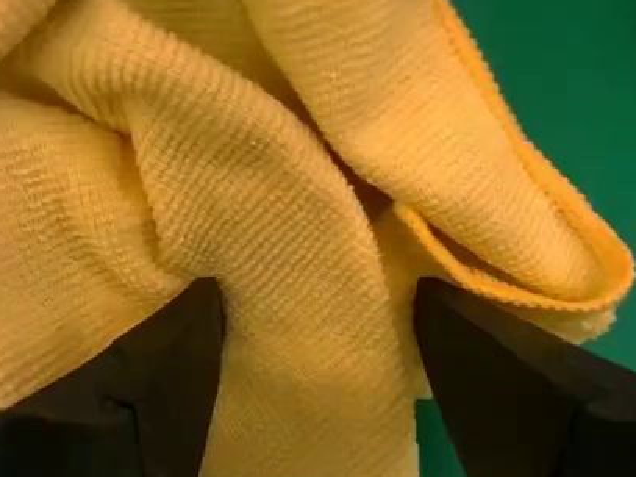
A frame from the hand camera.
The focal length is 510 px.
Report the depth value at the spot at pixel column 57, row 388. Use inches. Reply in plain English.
From the lens, the spot at pixel column 57, row 388 is about 2.4 in away.
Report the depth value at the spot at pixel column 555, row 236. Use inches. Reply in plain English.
From the lens, the spot at pixel column 555, row 236 is about 4.3 in away.
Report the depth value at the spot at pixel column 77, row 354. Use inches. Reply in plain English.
From the lens, the spot at pixel column 77, row 354 is about 3.8 in away.
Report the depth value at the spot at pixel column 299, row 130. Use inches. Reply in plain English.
From the lens, the spot at pixel column 299, row 130 is about 3.9 in away.
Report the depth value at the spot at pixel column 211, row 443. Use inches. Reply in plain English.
From the lens, the spot at pixel column 211, row 443 is about 4.2 in away.
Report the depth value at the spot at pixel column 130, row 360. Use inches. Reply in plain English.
From the lens, the spot at pixel column 130, row 360 is about 2.7 in away.
